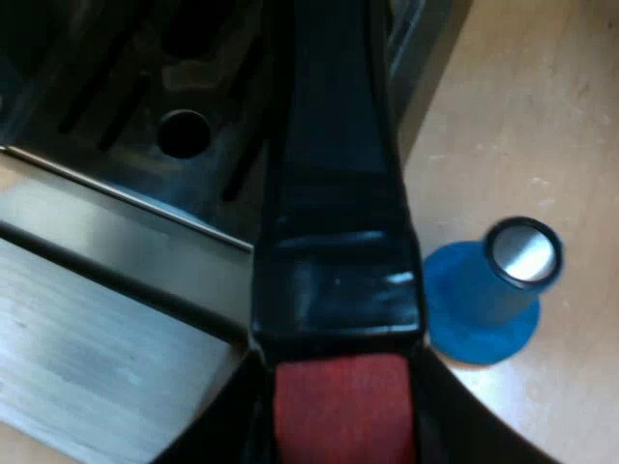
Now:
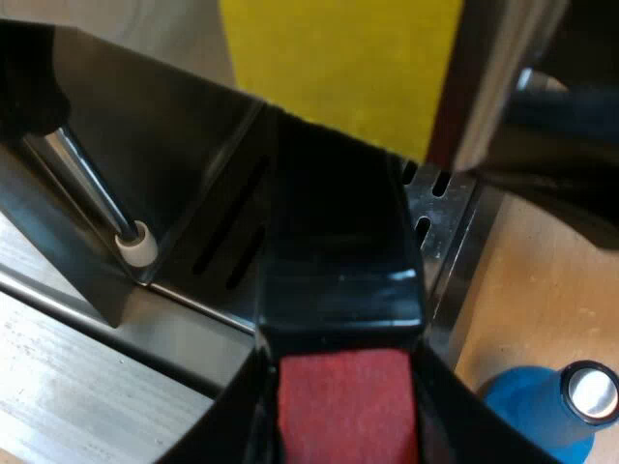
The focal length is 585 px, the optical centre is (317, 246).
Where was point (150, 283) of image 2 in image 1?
[9, 147]
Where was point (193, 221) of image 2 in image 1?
[62, 73]
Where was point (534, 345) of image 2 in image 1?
[477, 219]
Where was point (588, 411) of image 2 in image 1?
[516, 274]
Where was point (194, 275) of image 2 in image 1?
[61, 136]
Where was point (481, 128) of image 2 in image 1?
out of view
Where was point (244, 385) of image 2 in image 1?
on the gripper
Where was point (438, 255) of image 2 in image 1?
hidden
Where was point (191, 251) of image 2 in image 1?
[57, 108]
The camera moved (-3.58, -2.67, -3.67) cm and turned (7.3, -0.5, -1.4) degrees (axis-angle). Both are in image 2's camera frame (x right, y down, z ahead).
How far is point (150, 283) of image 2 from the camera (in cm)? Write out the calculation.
Match in image 1: (9, 147)
Lens distortion: small
Corrected for the turn = (9, 147) rotated by (-7.3, 0.5, 1.4) degrees = (21, 215)
Shift in x = 21 − 150 = -129 px
Pixels from centre = 21 − 317 = -296 px
Depth = (focal length × move right − pixels from centre × move ahead) / shift = (585 × (-3.58) − (-296) × (-3.67)) / (-129) = (-2094.3 − 1086.32) / (-129) = -3180.62 / (-129) = 24.7 cm
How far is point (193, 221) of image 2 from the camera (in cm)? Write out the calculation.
Match in image 1: (62, 73)
Lens distortion: small
Corrected for the turn = (62, 73) rotated by (-7.3, 0.5, 1.4) degrees = (79, 146)
Shift in x = 79 − 193 = -114 px
Pixels from centre = 79 − 317 = -238 px
Depth = (focal length × move right − pixels from centre × move ahead) / shift = (585 × (-3.58) − (-238) × (-3.67)) / (-114) = (-2094.3 − 873.46) / (-114) = -2967.76 / (-114) = 26.0 cm
